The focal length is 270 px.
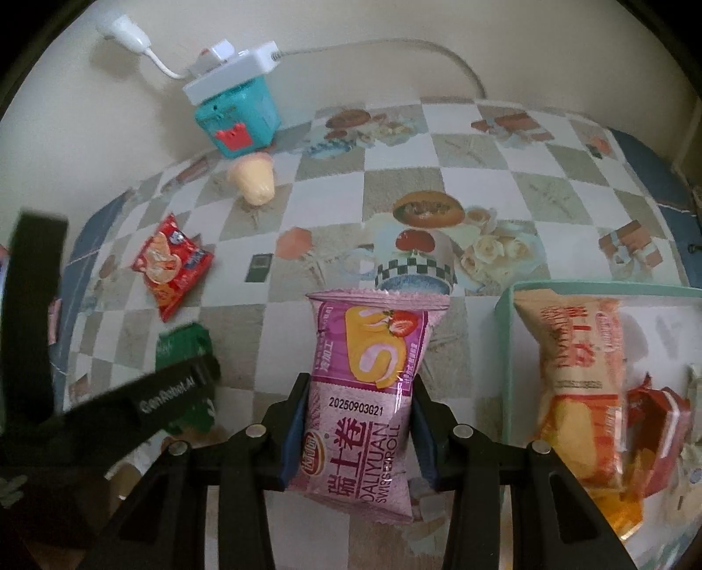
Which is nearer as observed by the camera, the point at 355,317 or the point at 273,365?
the point at 355,317

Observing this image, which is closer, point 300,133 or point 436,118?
point 436,118

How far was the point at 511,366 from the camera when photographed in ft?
0.360

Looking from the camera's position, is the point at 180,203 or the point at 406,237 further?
the point at 180,203

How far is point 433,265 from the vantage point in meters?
0.169

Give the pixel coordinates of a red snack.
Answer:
[658,421]

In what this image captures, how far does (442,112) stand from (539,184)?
141 millimetres

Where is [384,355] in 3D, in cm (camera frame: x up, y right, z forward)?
(-1.7, 1.0, 9.7)

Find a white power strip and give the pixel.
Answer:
(233,77)

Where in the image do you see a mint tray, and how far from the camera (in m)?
(505, 333), 0.124 m

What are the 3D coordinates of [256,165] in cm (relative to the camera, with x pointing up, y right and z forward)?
(12.5, -8.7, 20.1)

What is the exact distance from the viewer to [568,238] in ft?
0.507

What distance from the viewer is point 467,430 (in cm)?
7.5

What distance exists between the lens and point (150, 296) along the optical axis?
21.7cm

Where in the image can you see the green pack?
(184,351)

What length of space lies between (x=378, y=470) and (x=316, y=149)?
280mm

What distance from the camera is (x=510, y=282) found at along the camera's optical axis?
0.154 meters

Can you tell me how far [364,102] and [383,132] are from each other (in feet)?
0.283

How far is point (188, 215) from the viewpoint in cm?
25.1

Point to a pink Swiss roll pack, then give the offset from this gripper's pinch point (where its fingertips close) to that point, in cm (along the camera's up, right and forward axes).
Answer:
(367, 395), offset (0.6, 0.3, -3.7)

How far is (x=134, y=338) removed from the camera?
0.662 feet

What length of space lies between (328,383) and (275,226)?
0.160 meters

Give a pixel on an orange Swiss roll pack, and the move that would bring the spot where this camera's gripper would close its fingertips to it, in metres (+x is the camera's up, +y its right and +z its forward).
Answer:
(579, 382), offset (0.009, 0.085, -0.055)
